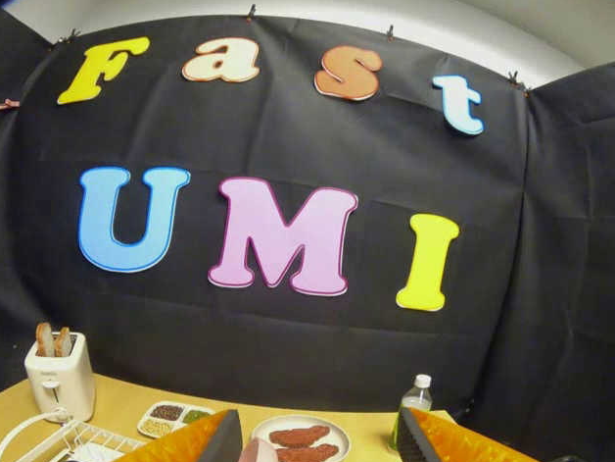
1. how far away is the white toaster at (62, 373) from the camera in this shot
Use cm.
41.5 cm
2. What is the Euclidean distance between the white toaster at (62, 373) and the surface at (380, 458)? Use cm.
66.3 cm
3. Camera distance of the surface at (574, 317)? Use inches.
25.3 in
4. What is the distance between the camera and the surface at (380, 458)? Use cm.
46.6 cm
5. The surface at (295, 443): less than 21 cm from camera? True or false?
false
